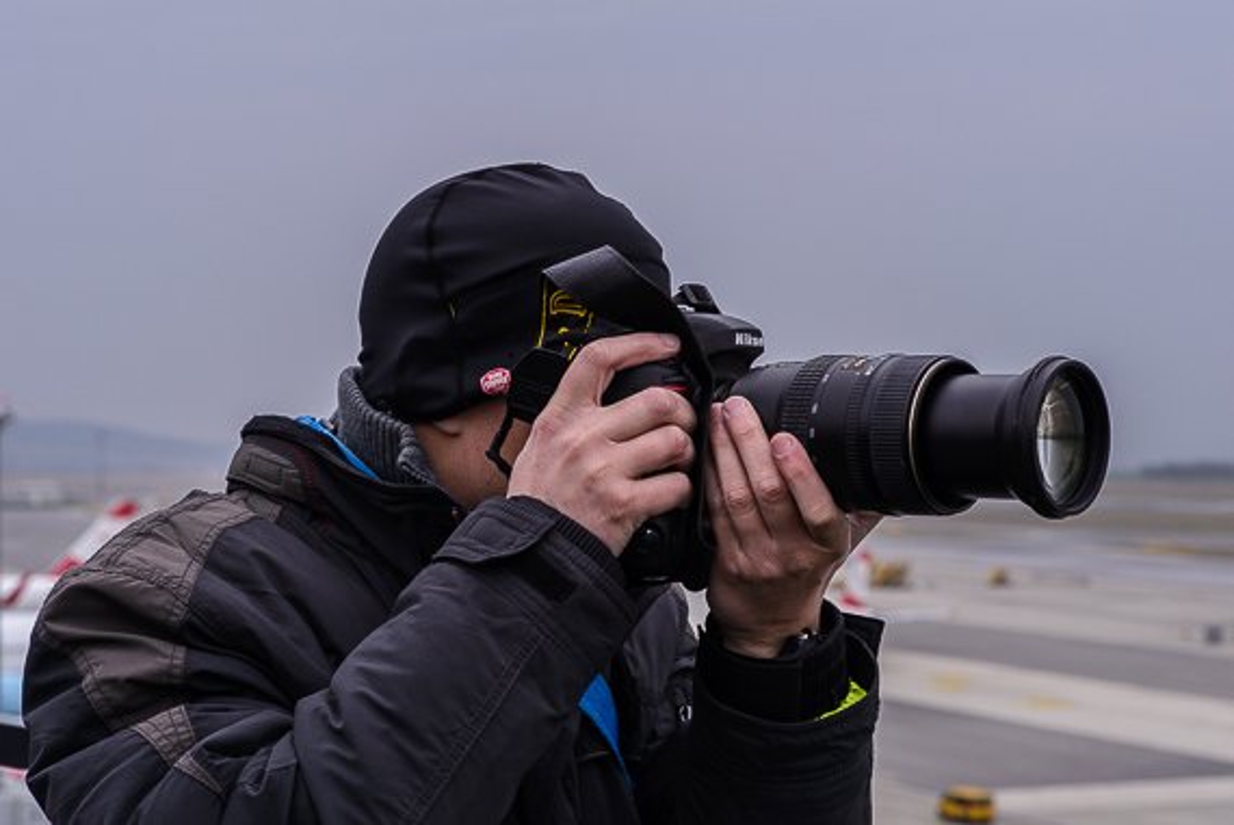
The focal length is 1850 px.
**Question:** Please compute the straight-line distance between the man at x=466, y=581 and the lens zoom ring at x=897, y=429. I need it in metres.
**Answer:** 0.254 metres.

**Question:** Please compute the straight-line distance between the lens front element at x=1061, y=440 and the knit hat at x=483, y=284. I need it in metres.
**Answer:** 0.338 metres.

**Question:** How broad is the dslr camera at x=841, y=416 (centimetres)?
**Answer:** 14.8 centimetres.

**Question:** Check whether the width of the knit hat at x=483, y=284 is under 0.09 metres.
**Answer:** No.

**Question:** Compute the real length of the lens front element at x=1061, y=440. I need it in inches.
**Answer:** 2.7 inches.

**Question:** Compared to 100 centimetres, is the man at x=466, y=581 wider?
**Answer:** No.

